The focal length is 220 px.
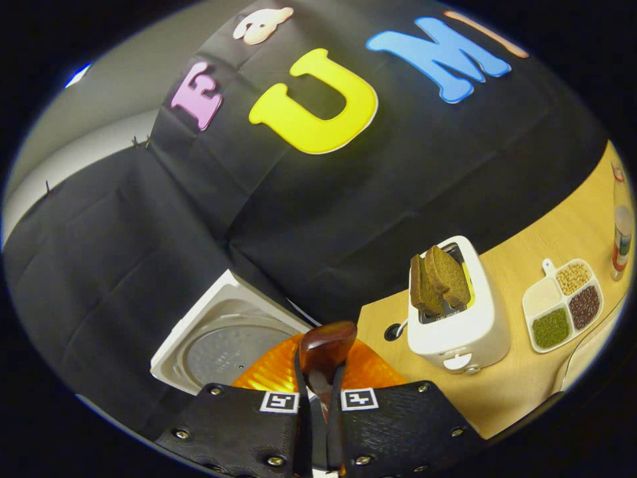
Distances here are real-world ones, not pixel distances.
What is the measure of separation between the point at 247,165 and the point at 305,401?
652 millimetres

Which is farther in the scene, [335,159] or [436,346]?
[335,159]

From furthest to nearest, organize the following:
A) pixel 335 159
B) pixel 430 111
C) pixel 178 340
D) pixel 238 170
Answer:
pixel 238 170, pixel 335 159, pixel 430 111, pixel 178 340

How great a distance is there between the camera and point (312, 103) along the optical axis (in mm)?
448

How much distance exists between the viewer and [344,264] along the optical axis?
646 millimetres

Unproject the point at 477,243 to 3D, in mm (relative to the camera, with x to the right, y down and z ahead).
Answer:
(447, 13, 481)

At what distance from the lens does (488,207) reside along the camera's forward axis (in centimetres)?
41.6

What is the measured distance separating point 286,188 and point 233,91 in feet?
1.390

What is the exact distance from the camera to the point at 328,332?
0.302ft

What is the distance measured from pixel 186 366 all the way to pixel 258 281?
52.4 cm

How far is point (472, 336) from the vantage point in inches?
6.79

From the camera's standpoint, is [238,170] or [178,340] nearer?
[178,340]

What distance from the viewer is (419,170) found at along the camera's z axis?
17.66 inches

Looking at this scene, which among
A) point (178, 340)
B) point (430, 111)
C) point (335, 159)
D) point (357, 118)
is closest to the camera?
point (178, 340)

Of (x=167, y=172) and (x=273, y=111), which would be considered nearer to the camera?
(x=273, y=111)

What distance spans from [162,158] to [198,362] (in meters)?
0.836

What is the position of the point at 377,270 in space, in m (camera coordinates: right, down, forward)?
(0.177, 0.107, 0.623)

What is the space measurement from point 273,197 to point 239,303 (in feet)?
1.497

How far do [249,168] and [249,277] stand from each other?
0.413 m

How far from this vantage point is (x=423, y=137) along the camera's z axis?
0.401m

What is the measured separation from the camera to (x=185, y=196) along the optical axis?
66.3 centimetres

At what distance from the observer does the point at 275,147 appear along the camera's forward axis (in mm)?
542

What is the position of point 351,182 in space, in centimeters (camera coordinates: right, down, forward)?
(8.4, -16.5, 52.8)
